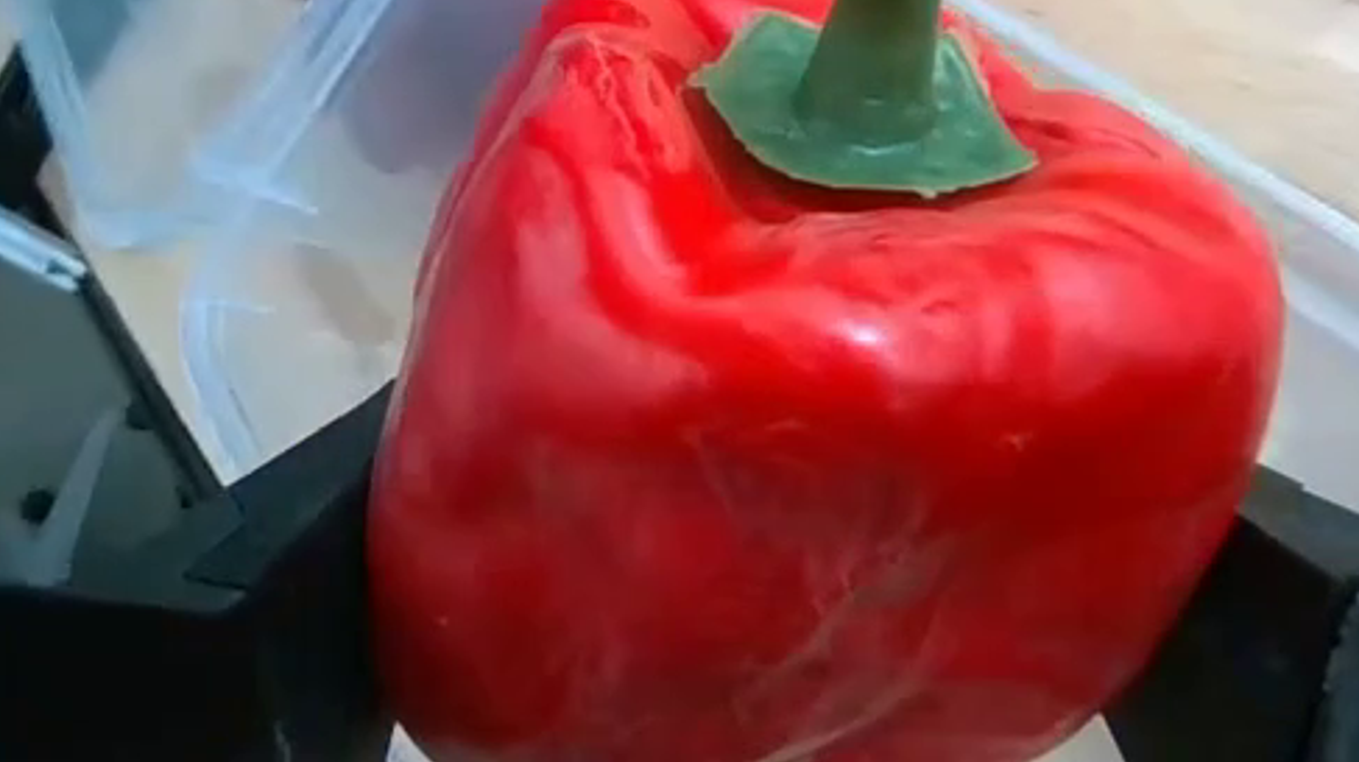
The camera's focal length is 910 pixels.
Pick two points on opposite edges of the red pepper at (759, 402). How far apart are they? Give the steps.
True span ≈ 6.5 cm
Edges: (413, 323), (1234, 512)
Span in the image = √((1234 - 413)² + (512 - 323)²) = 842 px
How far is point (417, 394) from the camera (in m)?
0.070
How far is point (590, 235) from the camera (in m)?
0.064
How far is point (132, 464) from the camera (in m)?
1.768
